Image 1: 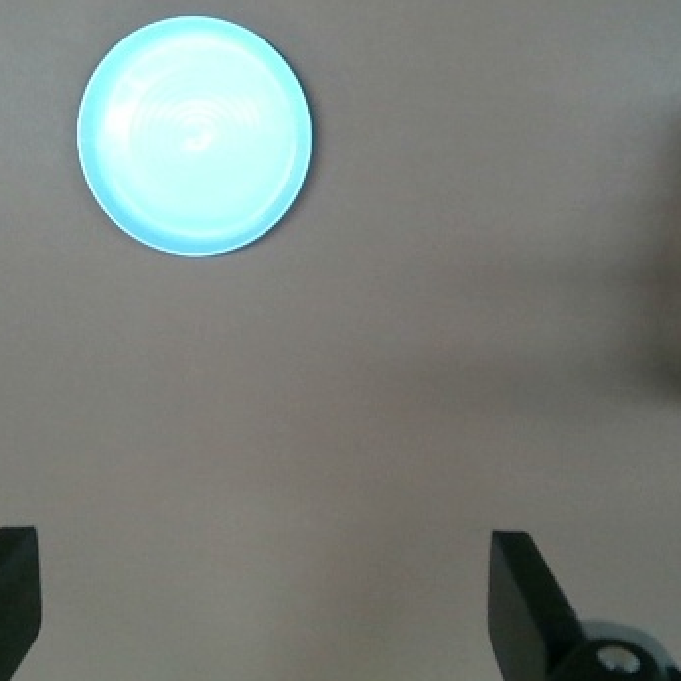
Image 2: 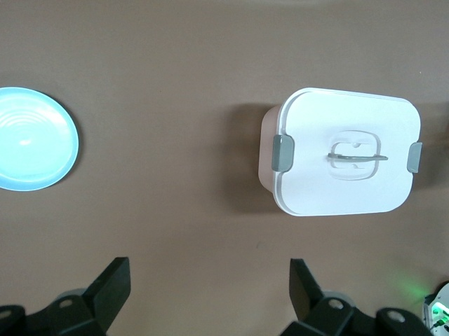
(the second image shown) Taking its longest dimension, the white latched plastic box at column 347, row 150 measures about 33.4 cm.
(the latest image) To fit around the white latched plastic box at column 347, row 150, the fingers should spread 23.7 cm.
